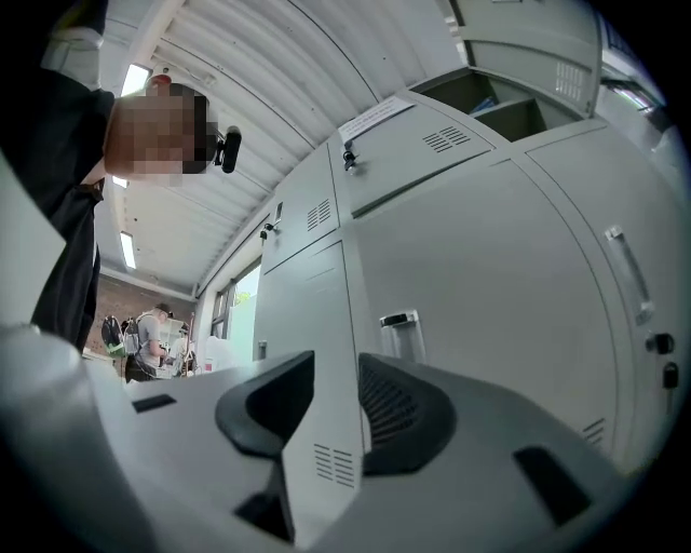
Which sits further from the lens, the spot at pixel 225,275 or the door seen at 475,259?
the spot at pixel 225,275
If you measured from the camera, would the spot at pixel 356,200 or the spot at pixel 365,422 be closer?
the spot at pixel 365,422
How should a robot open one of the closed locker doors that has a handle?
Grip the handle firmly and pull gently outward, making sure the door is unlocked first.
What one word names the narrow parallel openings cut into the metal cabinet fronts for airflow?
Vents
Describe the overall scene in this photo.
A fisheye view looks past a gripper's dark-tipped jaws at a bank of grey metal lockers. A person in dark clothing, whose face is pixelated, leans in on the left, and other people stand in the background. The room has a white ridged ceiling with bright strip lights.
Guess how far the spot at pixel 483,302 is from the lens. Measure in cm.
approx. 12.9 centimeters
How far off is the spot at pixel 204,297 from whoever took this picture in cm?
approx. 299.3 centimeters
